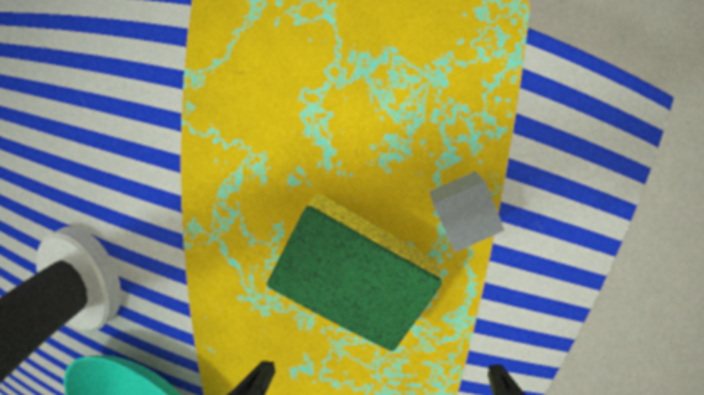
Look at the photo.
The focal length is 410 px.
wrist frame vert delta from the gripper axis to the block located at [466, 211] - 3.1 cm up
the block located at [466, 211] left-right relation to gripper - right
the spot at [439, 259] forward distance from tips along the gripper's pointing direction - 13.3 cm
the sponge located at [354, 274] lateral position vs fingertips - 2.1 cm left
